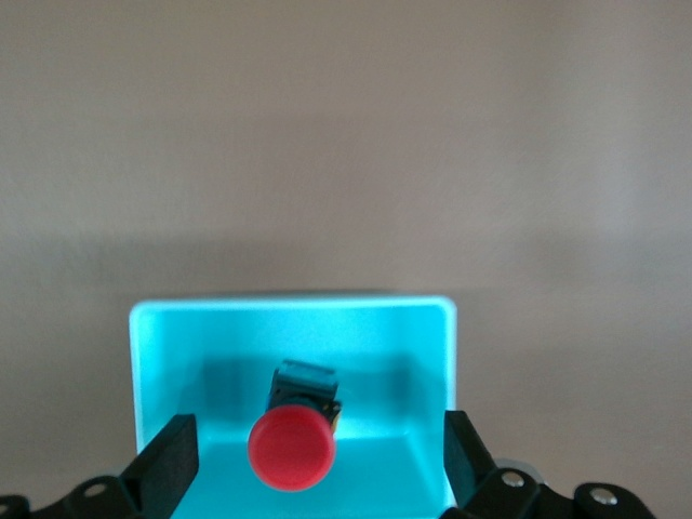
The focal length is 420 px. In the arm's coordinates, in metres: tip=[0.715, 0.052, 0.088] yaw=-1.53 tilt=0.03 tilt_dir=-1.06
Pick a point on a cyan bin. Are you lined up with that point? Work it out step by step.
Cyan bin: at (293, 324)
Going straight down, the gripper lands at: (328, 355)
Offset right in the image: about -0.021 m
Offset up in the image: about 0.020 m
Image right, in the arm's axes = (cos(yaw), sin(yaw)) = (cos(-1.53), sin(-1.53)) = (0.041, -0.999)
Image up, in the arm's axes = (-sin(yaw), cos(yaw)) = (0.999, 0.041)
Move = offset right * image right + offset up * image up = -0.021 * (0.041, -0.999) + 0.020 * (0.999, 0.041) = (0.019, 0.022) m
Target = tip + move = (0.715, 0.052) + (0.019, 0.022) = (0.734, 0.074) m
Length of the move = sqrt(0.019^2 + 0.022^2) = 0.029 m
Lined up (within 0.02 m)? 0.029 >= 0.02, so no
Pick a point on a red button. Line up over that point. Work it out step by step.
Red button: at (291, 449)
Going straight down, the gripper lands at: (328, 355)
Offset right in the image: about -0.015 m
Offset up in the image: about -0.016 m
Image right, in the arm's axes = (cos(yaw), sin(yaw)) = (cos(-1.53), sin(-1.53)) = (0.041, -0.999)
Image up, in the arm's axes = (-sin(yaw), cos(yaw)) = (0.999, 0.041)
Move = offset right * image right + offset up * image up = -0.015 * (0.041, -0.999) + (-0.016) * (0.999, 0.041) = (-0.017, 0.014) m
Target = tip + move = (0.715, 0.052) + (-0.017, 0.014) = (0.698, 0.066) m
Length of the move = sqrt((-0.017)^2 + 0.014^2) = 0.022 m
Lined up before moving (within 0.02 m)? 0.022 >= 0.02, so no
